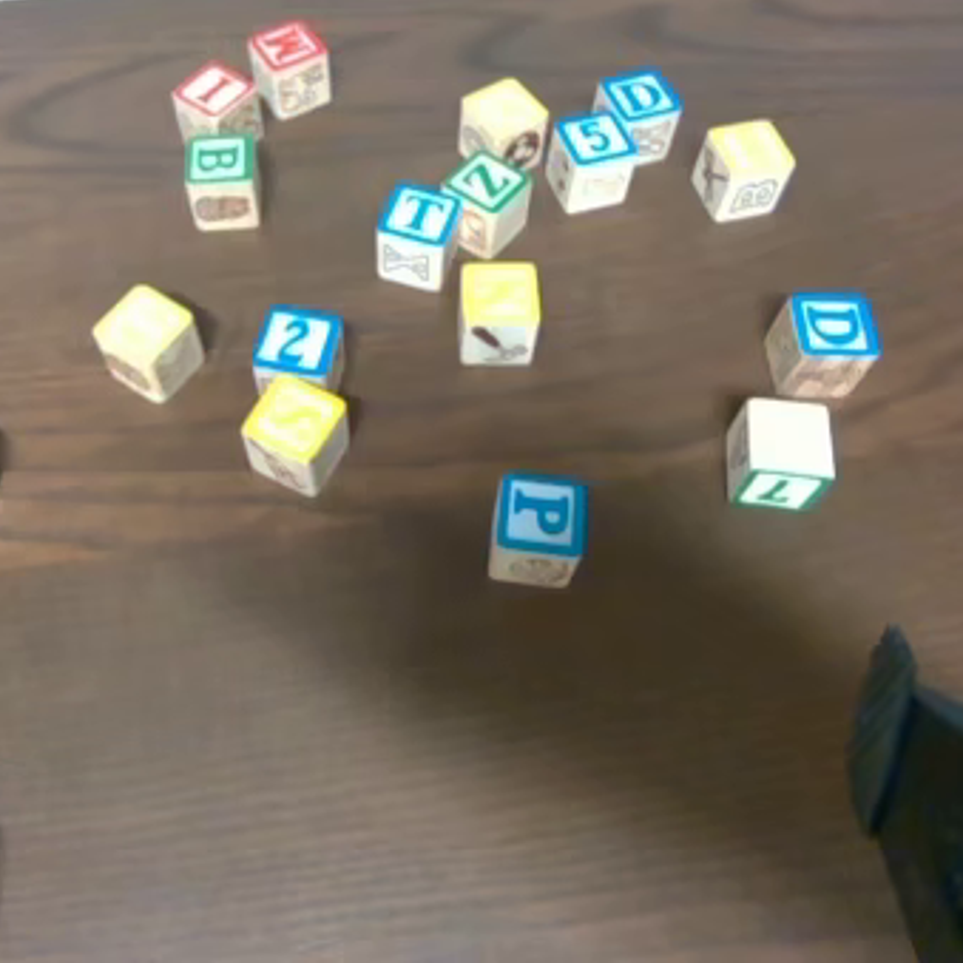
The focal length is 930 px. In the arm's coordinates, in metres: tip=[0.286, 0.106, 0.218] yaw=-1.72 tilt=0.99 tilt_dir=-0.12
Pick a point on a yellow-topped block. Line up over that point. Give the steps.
Yellow-topped block: at (296, 413)
Spot straight below the gripper: (406, 942)
Gap right in the image ~ -0.039 m
Gap up in the image ~ 0.171 m
Image right, in the arm's axes = (cos(yaw), sin(yaw)) = (cos(-1.72), sin(-1.72)) = (-0.149, -0.989)
Image up, in the arm's axes = (-sin(yaw), cos(yaw)) = (0.989, -0.149)
Move = gap right * image right + gap up * image up = -0.039 * (-0.149, -0.989) + 0.171 * (0.989, -0.149) = (0.175, 0.013) m
Goal = tip + move = (0.286, 0.106) + (0.175, 0.013) = (0.461, 0.119) m
Distance to move = sqrt(0.175**2 + 0.013**2) = 0.175 m
Lined up before the move (within 0.02 m)? 0.175 >= 0.02, so no
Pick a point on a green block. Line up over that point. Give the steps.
Green block: at (222, 154)
Spot straight below the gripper: (406, 942)
Gap right in the image ~ -0.079 m
Gap up in the image ~ 0.305 m
Image right, in the arm's axes = (cos(yaw), sin(yaw)) = (cos(-1.72), sin(-1.72)) = (-0.149, -0.989)
Image up, in the arm's axes = (-sin(yaw), cos(yaw)) = (0.989, -0.149)
Move = gap right * image right + gap up * image up = -0.079 * (-0.149, -0.989) + 0.305 * (0.989, -0.149) = (0.313, 0.033) m
Goal = tip + move = (0.286, 0.106) + (0.313, 0.033) = (0.599, 0.139) m
Distance to move = sqrt(0.313**2 + 0.033**2) = 0.315 m
Lined up before the move (within 0.02 m)? 0.315 >= 0.02, so no
